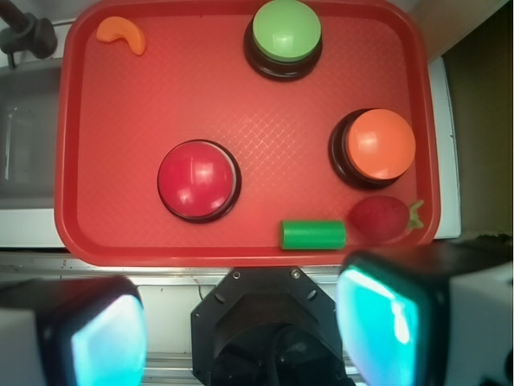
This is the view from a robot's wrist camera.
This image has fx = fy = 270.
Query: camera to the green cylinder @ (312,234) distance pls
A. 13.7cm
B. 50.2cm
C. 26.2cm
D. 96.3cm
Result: C.
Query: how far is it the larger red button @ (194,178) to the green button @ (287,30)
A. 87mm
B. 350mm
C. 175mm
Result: C.
